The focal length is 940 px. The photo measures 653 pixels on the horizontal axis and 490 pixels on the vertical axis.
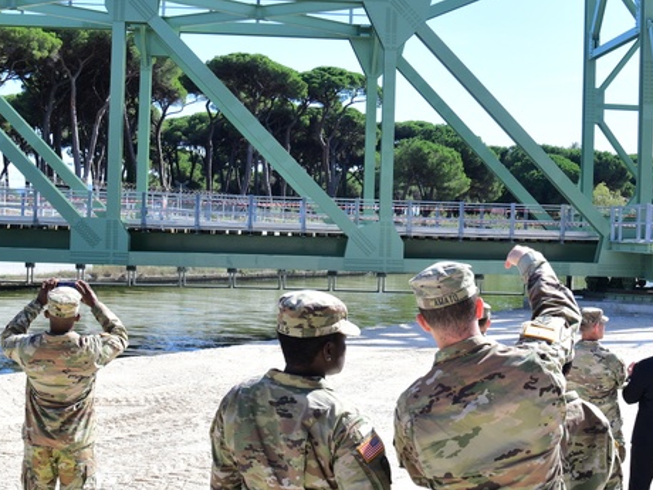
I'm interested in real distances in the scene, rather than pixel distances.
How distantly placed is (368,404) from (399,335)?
7573mm

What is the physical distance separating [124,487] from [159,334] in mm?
16125

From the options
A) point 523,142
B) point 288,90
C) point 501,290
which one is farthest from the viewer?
point 288,90

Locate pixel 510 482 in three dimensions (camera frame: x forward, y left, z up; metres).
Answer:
(3.21, -0.63, -0.82)

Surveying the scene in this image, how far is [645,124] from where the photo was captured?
72.9ft

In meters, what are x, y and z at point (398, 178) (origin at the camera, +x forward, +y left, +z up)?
(68.56, -5.27, 4.88)

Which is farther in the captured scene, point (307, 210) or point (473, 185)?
point (473, 185)

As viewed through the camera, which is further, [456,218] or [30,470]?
[456,218]

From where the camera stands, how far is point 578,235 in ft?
74.6

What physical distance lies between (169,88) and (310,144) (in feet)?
49.6

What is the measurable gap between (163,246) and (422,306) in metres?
18.6

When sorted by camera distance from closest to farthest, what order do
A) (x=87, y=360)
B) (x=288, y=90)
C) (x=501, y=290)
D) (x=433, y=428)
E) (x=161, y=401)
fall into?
(x=433, y=428)
(x=87, y=360)
(x=161, y=401)
(x=501, y=290)
(x=288, y=90)

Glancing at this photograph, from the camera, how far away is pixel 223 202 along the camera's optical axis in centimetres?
2177

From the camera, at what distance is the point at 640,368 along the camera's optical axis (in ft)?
20.0

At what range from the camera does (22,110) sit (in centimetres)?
5118

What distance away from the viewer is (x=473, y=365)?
127 inches

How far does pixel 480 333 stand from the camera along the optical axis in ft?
11.1

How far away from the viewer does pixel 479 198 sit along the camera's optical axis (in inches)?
2857

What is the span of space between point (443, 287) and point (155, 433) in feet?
24.5

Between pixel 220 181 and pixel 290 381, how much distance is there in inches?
2810

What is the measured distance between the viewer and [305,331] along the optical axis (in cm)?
342

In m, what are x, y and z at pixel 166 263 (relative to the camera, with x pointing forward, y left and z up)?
(21.08, 3.53, -0.41)

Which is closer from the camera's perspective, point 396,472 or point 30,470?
point 30,470
